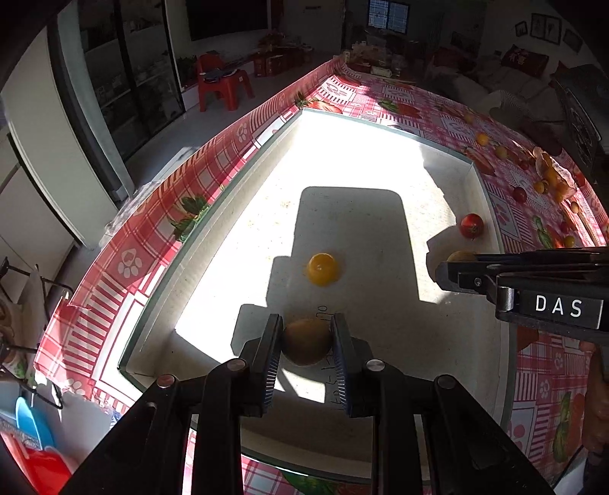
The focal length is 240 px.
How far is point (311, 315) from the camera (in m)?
0.135
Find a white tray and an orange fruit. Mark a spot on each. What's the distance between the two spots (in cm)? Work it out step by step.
White tray: at (375, 196), depth ≈ 19.4 cm
Orange fruit: at (322, 267), depth ≈ 13.7 cm
Gap in the image plane ≈ 7.8 cm
Depth gap = 19.4 - 13.7 = 5.7 cm
Distance = √(gap in the image plane² + depth gap²) = √(7.8² + 5.7²) = 9.7 cm
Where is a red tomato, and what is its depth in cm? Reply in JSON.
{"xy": [472, 225], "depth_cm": 16.4}
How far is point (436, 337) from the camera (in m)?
0.128
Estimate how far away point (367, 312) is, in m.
0.137
